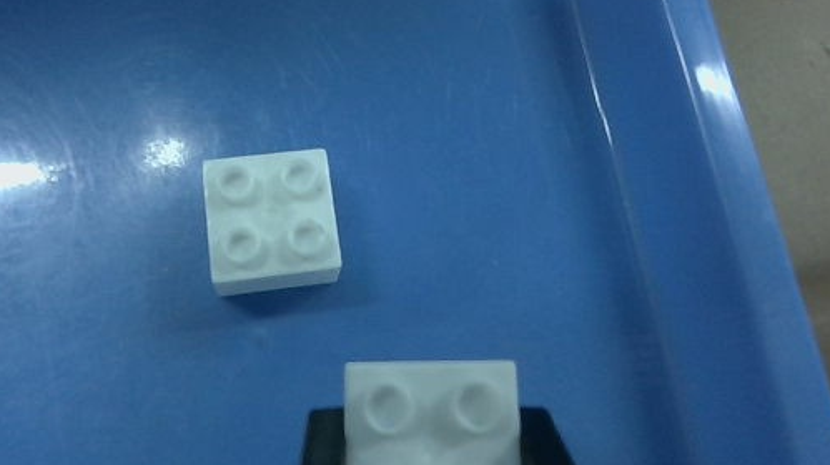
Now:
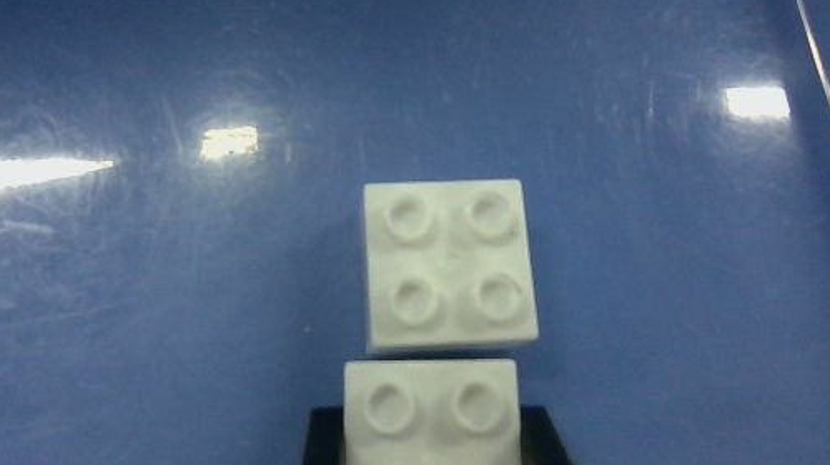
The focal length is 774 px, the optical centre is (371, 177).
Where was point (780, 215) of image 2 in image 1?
[548, 172]
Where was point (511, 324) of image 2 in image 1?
[320, 258]
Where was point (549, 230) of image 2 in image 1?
[363, 188]
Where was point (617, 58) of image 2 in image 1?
[424, 51]
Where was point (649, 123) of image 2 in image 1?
[447, 102]
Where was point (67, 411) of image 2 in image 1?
out of view
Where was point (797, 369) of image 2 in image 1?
[555, 290]
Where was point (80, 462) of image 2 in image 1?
out of view
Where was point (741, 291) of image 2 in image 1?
[513, 232]
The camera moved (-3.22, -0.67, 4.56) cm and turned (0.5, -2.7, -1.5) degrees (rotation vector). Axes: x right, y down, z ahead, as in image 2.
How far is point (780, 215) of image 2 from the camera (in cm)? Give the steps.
Same point in image 1: (548, 172)
Lens distortion: small
Corrected for the turn = (548, 172) rotated by (-0.5, 2.7, 1.5) degrees = (587, 184)
Parallax in x = 587 - 780 = -193 px
Pixels from centre = 587 - 371 = 216 px
Depth = (focal length · move right - pixels from centre · move ahead) / parallax = (774 · (-3.22) - 216 · 4.56) / (-193) = (-2492.28 - 984.96) / (-193) = -3477.24 / (-193) = 18.0 cm
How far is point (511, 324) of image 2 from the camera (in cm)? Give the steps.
Same point in image 1: (320, 258)
Lens distortion: small
Corrected for the turn = (320, 258) rotated by (-0.5, 2.7, 1.5) degrees = (354, 264)
Parallax in x = 354 - 511 = -157 px
Pixels from centre = 354 - 371 = -17 px
Depth = (focal length · move right - pixels from centre · move ahead) / parallax = (774 · (-3.22) - (-17) · 4.56) / (-157) = (-2492.28 - (-77.52)) / (-157) = -2414.76 / (-157) = 15.4 cm
